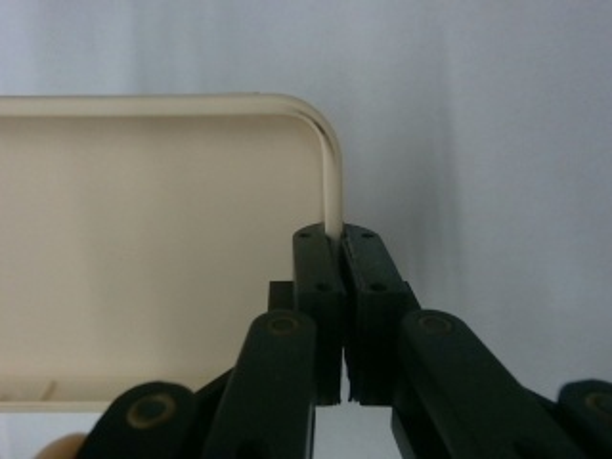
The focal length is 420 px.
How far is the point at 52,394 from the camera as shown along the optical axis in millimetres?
137

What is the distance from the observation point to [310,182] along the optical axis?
0.381ft

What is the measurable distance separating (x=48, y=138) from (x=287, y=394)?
109mm

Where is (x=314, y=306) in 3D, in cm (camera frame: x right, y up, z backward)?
(0.1, -1.4, -7.5)

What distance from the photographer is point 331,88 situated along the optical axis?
0.522 ft

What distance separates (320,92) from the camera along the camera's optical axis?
0.529 ft

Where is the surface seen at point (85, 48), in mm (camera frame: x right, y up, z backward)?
(-118, 97, -218)

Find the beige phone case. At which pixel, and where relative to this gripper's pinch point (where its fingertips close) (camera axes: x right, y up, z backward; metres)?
(104, 259), offset (-0.073, -0.002, -0.019)

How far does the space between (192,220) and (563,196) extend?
0.374 ft

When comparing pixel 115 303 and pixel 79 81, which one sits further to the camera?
pixel 79 81

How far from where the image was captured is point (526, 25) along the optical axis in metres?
0.130

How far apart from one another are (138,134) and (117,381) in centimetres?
8.7

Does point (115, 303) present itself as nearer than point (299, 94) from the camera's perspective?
Yes

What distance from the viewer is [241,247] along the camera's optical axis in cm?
12.8

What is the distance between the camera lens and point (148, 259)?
13.2 cm

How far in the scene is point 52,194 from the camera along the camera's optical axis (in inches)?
4.97

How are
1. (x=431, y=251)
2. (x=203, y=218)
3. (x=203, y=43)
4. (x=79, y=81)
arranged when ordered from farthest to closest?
(x=79, y=81) → (x=203, y=43) → (x=431, y=251) → (x=203, y=218)

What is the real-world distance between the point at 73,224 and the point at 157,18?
0.119 meters
